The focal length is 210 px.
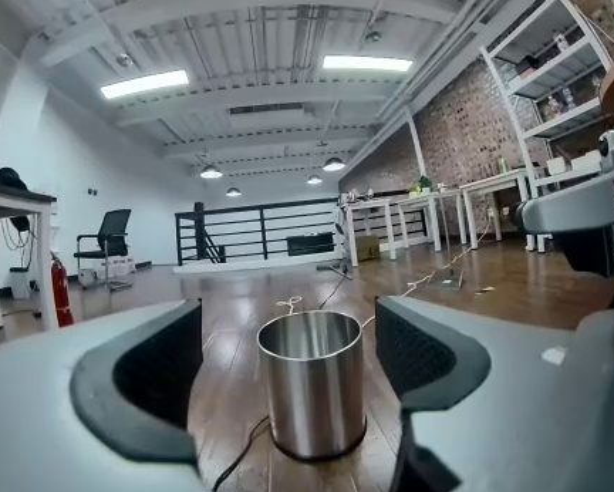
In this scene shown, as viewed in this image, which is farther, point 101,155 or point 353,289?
point 101,155

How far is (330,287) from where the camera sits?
6.135 feet

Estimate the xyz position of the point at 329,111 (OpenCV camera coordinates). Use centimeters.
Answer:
(51.0, -280.4, 392.3)

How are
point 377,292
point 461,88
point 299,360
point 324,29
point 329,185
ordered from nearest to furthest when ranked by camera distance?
point 299,360 → point 377,292 → point 324,29 → point 461,88 → point 329,185

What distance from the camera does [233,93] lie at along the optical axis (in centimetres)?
281.4

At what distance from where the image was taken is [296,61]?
2445 millimetres

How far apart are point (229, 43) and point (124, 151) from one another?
2915 millimetres

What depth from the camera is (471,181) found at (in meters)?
2.654

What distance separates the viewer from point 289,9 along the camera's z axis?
149.7 centimetres

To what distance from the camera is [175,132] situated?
12.746ft

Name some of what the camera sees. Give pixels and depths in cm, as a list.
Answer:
- black chair (108, 242): 189.3 cm

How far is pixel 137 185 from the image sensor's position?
11.566ft

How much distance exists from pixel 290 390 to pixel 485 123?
347.2cm

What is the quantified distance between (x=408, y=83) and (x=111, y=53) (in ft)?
15.114

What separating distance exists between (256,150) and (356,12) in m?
4.155

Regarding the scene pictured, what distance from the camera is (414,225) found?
3961 millimetres

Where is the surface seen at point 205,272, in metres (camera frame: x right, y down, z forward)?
(-1.557, 0.453, 3.165)

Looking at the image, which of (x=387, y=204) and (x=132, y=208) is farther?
(x=132, y=208)
